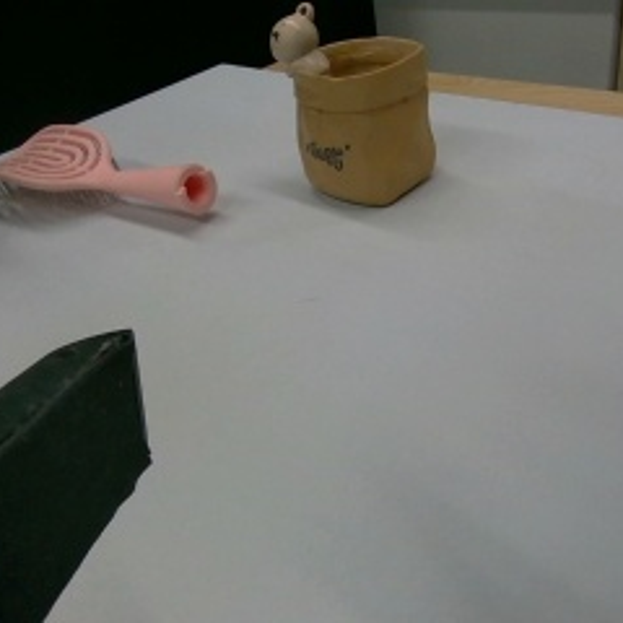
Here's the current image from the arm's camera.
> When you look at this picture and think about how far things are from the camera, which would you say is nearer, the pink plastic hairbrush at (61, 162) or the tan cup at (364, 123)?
That would be the tan cup.
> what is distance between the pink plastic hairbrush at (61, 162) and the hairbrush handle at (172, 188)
I get 5.0 inches.
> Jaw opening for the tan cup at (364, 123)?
It measures about 2.9 inches.
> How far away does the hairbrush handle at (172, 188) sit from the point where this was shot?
Depth: 13.5 inches.
